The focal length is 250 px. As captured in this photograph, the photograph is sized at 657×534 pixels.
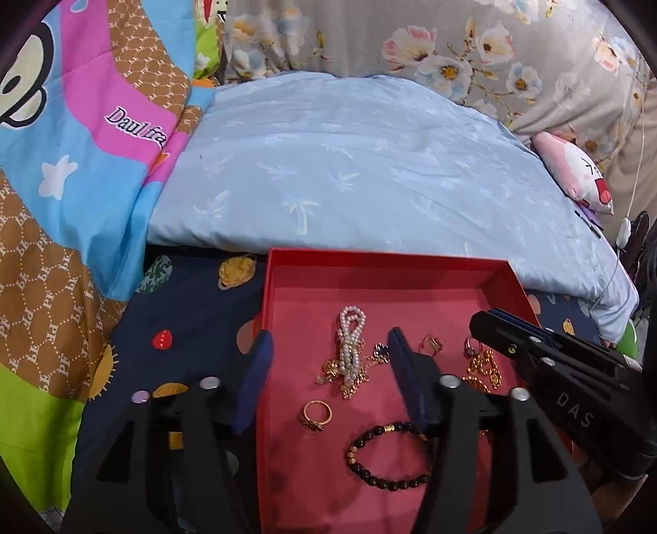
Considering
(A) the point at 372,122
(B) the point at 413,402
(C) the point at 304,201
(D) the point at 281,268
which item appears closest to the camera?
(B) the point at 413,402

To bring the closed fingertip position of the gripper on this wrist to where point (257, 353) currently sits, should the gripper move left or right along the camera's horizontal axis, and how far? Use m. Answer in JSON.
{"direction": "left", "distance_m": 0.029}

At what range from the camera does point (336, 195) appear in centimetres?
26.6

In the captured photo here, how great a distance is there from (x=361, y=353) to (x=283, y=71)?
94.6 cm

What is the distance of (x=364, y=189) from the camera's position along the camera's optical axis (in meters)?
0.282

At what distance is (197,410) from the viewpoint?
0.061m

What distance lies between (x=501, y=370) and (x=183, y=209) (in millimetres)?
355

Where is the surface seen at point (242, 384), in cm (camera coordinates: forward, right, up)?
(7.7, -3.0, -4.0)

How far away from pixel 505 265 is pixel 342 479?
24.9 cm

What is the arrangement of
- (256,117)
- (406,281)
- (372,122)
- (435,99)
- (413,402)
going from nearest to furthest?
(413,402) < (406,281) < (256,117) < (372,122) < (435,99)

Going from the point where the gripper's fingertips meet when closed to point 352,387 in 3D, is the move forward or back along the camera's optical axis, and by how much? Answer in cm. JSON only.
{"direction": "forward", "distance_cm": 4.1}

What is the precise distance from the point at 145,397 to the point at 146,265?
214 millimetres

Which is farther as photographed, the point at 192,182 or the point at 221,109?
the point at 221,109

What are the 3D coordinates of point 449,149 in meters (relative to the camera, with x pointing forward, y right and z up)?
(0.449, 0.255, 0.249)

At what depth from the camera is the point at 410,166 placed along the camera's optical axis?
13.55 inches

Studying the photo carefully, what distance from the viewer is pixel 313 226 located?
229mm

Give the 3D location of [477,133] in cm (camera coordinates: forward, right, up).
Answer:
(62.7, 47.8, 43.1)

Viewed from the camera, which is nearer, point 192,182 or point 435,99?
point 192,182

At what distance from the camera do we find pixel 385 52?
0.622m

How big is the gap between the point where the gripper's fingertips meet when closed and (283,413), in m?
0.078

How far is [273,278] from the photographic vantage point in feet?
0.670

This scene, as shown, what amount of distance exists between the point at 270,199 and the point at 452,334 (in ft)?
0.728

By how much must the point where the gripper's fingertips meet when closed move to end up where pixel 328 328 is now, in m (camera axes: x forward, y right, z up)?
(0.072, 0.000, -0.015)

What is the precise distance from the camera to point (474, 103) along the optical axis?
0.711 m

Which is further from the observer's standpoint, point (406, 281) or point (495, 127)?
point (495, 127)

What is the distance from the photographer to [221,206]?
0.229 metres

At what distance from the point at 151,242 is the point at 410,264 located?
253 millimetres
